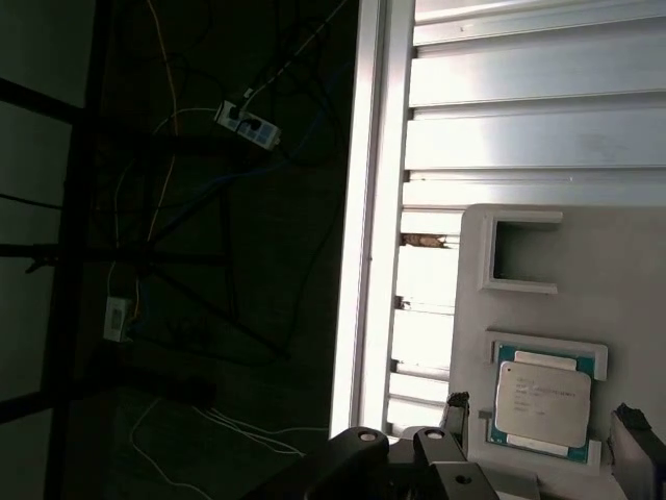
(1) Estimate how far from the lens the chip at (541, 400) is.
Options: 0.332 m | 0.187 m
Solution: 0.187 m
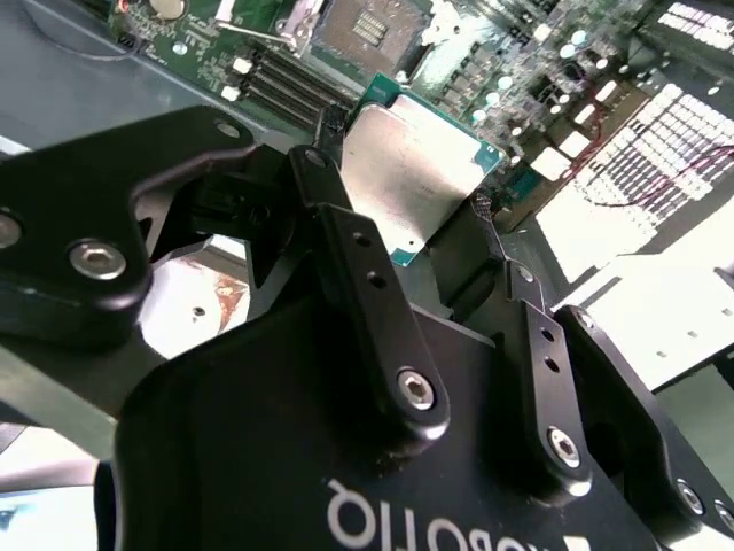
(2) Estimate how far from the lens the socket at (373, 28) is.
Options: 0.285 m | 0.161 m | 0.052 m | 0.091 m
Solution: 0.285 m
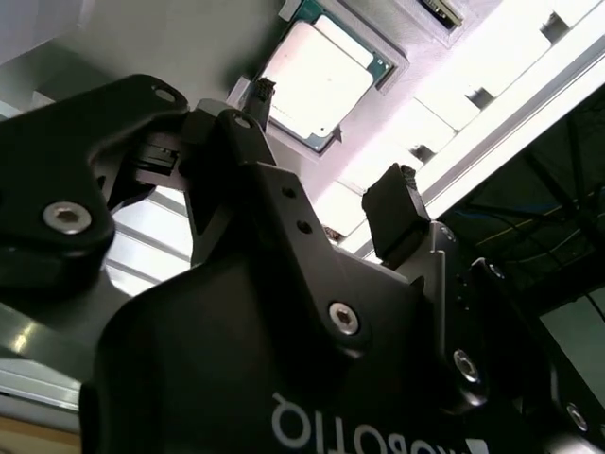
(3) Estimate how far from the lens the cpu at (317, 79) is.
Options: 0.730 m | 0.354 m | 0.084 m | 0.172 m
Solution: 0.172 m
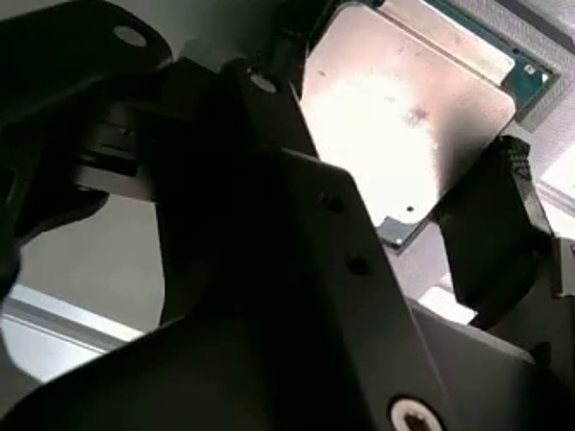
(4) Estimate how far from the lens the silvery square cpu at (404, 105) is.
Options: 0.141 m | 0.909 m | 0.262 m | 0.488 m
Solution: 0.141 m
